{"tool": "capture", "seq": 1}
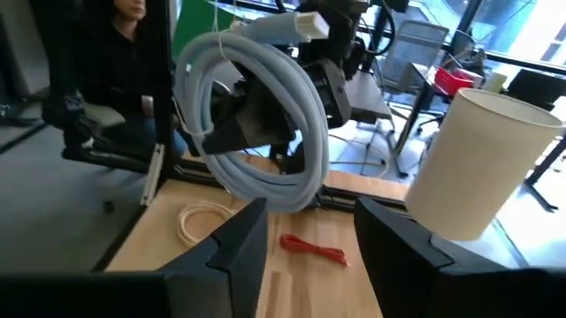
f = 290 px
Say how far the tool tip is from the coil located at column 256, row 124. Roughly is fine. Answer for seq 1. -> 16 cm
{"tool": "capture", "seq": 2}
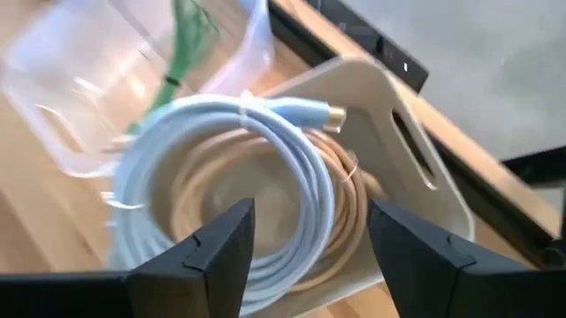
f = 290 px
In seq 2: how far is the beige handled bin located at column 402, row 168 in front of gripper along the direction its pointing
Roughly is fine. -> 9 cm
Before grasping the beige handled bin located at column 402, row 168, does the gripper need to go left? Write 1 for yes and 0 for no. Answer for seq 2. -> 0
